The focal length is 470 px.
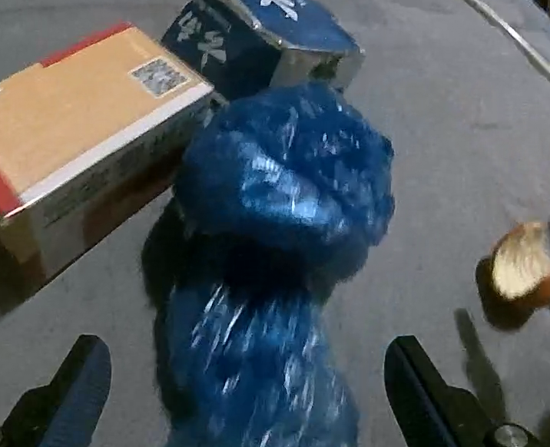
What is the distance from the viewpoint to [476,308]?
206mm

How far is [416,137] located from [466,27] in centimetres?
16.8

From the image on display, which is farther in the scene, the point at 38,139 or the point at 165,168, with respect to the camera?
the point at 165,168

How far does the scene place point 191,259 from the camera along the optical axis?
0.489ft

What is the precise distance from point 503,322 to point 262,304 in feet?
0.448

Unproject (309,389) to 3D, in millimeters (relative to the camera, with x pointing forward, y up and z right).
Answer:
(127, -46, 10)

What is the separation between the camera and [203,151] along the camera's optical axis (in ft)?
0.432

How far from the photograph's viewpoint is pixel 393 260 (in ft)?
0.663

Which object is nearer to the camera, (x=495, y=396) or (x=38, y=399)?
(x=38, y=399)

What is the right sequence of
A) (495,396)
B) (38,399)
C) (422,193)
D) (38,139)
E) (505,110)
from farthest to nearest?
1. (505,110)
2. (422,193)
3. (495,396)
4. (38,139)
5. (38,399)

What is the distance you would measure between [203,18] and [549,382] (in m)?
0.244

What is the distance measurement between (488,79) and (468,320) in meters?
0.198

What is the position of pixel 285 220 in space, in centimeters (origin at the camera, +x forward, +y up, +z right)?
(12.7, 0.1, 0.3)

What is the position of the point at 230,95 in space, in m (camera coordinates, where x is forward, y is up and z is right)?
(0.199, 0.055, -0.019)

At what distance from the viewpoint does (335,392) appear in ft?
0.423

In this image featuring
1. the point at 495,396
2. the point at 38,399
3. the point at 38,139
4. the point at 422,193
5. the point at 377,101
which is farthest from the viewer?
the point at 377,101

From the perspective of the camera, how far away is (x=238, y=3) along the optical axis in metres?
0.190

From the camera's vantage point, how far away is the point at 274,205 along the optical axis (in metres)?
0.127

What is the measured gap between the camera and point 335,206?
132 mm

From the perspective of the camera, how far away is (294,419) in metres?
0.121

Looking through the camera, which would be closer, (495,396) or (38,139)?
(38,139)

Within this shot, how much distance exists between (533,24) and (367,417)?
448 millimetres

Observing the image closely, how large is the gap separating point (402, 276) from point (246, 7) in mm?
135
